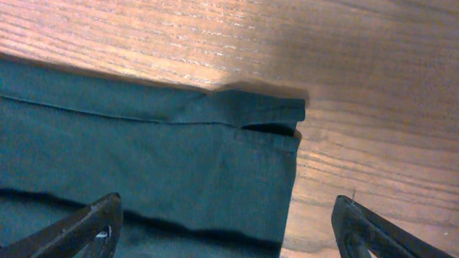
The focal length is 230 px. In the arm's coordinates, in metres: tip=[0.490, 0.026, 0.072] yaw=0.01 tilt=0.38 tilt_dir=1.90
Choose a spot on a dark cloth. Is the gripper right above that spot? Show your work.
Dark cloth: pixel (190, 150)
Going straight down, the gripper lands at: (241, 167)
Offset right in the image ~ -0.039 m
Offset up in the image ~ 0.012 m
Image right, in the arm's axes = (cos(yaw), sin(yaw)) = (cos(0.01), sin(0.01)) = (1.000, 0.010)
Image up, in the arm's axes = (-sin(yaw), cos(yaw)) = (-0.010, 1.000)
Move = offset right * image right + offset up * image up = -0.039 * (1.000, 0.010) + 0.012 * (-0.010, 1.000) = (-0.039, 0.012) m
Target = tip + move = (0.490, 0.026) + (-0.039, 0.012) = (0.451, 0.038) m
Distance to move = sqrt((-0.039)**2 + 0.012**2) = 0.041 m
Lined up (within 0.02 m)? 0.041 >= 0.02, so no
